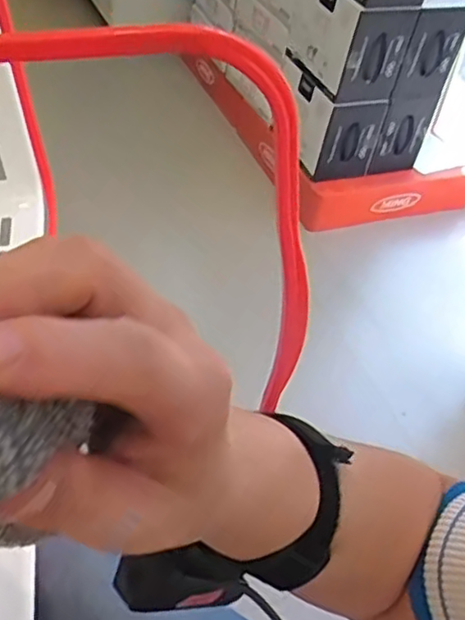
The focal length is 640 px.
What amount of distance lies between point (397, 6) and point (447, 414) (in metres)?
0.898

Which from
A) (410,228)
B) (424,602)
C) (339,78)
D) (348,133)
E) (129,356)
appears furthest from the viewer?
(410,228)

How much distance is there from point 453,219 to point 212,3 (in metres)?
0.975

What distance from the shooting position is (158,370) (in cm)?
14.4

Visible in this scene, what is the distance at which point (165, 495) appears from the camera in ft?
0.585

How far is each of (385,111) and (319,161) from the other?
0.196 meters

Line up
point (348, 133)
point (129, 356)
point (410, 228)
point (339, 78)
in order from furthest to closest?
point (410, 228) > point (348, 133) > point (339, 78) > point (129, 356)

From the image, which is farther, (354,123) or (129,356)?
(354,123)

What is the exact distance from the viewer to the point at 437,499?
0.352m

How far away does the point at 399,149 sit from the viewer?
169.8 cm

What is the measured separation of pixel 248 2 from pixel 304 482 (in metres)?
1.746

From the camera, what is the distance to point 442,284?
1.688 meters

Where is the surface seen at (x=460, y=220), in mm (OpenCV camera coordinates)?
(631, -251, 1827)

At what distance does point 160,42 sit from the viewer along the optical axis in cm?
19.9

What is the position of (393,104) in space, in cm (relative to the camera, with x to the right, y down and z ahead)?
(38.8, -49.8, 156.6)

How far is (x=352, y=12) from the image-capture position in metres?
1.334

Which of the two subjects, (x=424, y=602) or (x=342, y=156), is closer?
(x=424, y=602)

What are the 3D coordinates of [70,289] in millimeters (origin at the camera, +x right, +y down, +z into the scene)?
(-37, -5, 146)

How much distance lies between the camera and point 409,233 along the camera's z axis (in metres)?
1.734

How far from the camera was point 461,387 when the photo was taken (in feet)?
5.009

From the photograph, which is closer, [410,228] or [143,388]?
[143,388]

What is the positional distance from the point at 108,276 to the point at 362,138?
155.9 centimetres

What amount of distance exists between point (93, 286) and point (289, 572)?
0.184 m
